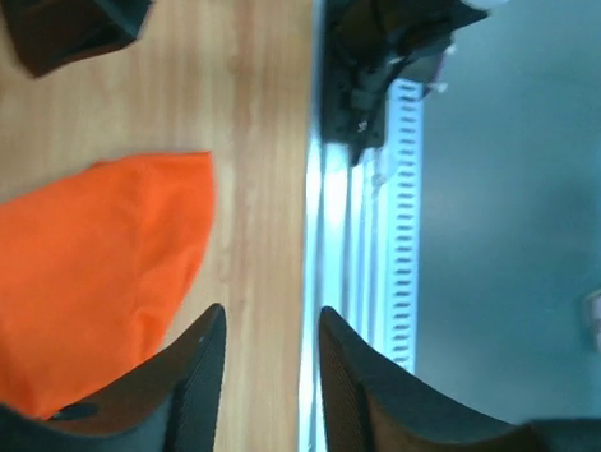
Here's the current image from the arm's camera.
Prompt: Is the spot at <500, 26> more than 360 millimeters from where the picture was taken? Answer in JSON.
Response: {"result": true}

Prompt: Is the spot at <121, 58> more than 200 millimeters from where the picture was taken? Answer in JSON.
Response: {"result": true}

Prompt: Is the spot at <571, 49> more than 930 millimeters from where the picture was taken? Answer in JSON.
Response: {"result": false}

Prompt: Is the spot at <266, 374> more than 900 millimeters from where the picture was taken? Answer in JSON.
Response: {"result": false}

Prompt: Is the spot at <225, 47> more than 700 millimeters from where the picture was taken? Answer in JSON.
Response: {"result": false}

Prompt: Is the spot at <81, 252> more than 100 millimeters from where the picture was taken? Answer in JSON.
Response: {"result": true}

